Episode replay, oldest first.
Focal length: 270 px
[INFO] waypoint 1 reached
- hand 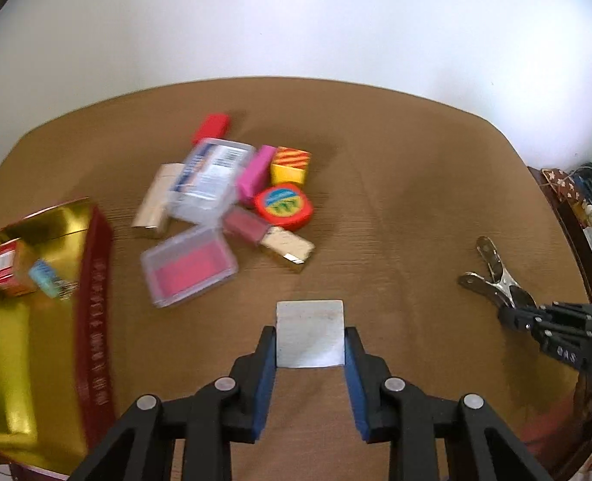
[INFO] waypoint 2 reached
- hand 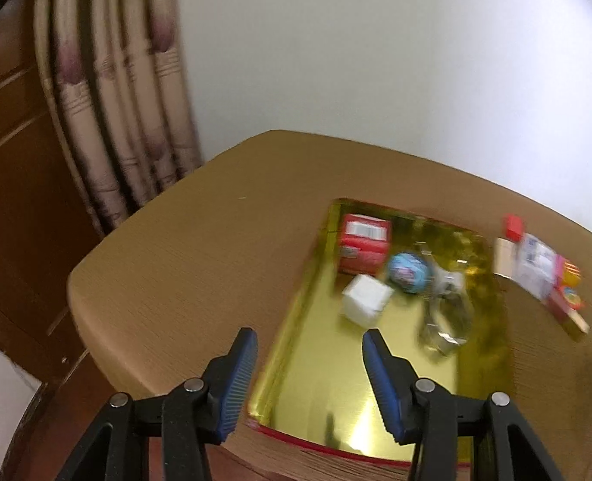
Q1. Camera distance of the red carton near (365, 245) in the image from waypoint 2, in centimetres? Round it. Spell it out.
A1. twenty-three centimetres

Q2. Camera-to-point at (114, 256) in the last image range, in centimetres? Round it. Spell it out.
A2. thirty centimetres

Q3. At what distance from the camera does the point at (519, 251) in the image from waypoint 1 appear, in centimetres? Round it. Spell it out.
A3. twenty-five centimetres

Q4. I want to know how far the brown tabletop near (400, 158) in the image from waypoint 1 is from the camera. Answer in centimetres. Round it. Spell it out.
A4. twenty-nine centimetres

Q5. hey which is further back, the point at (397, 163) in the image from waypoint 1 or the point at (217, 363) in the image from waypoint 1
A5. the point at (397, 163) in the image from waypoint 1

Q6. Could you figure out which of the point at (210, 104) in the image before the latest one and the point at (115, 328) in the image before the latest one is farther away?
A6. the point at (210, 104) in the image before the latest one

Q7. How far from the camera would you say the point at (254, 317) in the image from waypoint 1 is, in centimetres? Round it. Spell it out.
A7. nineteen centimetres

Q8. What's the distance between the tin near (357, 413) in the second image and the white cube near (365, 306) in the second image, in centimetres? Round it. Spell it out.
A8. eight centimetres

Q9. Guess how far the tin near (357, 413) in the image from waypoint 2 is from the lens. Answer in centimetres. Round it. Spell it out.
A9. sixteen centimetres

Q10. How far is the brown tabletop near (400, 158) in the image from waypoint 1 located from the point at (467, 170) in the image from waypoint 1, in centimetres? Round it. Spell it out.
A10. twelve centimetres

